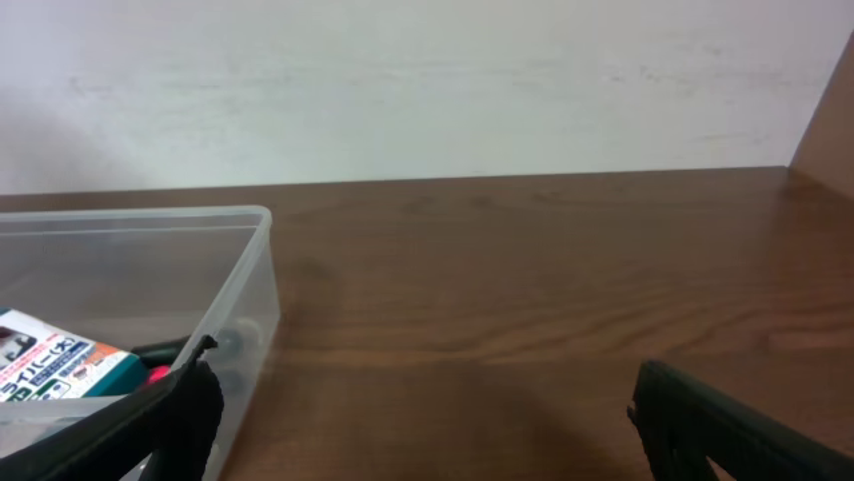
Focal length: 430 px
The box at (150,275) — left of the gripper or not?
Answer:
yep
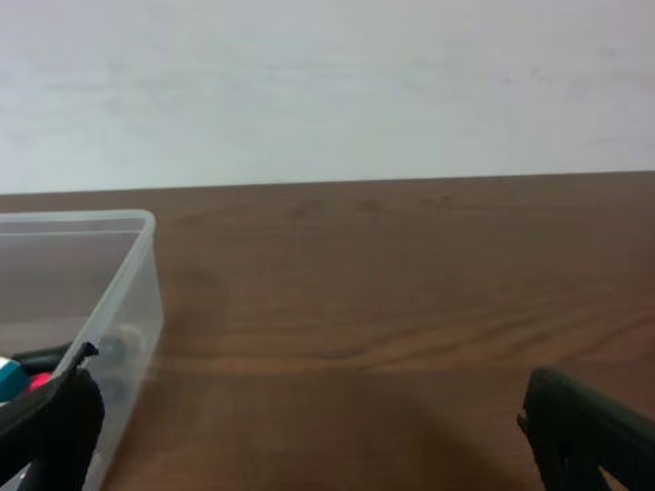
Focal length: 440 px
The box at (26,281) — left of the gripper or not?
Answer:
yep
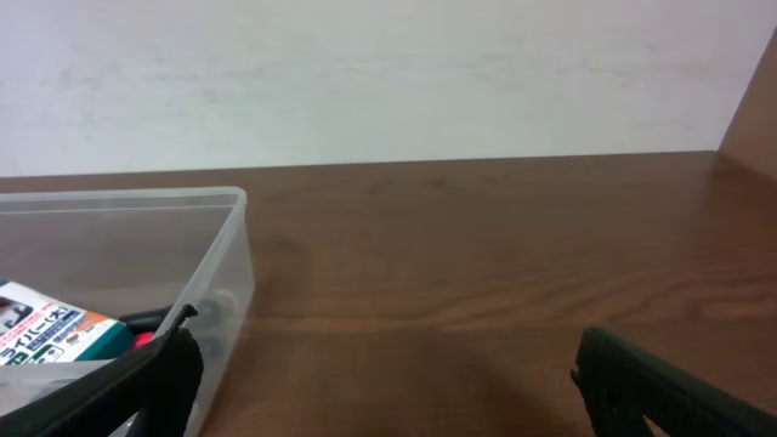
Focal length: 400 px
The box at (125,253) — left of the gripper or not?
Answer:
yep
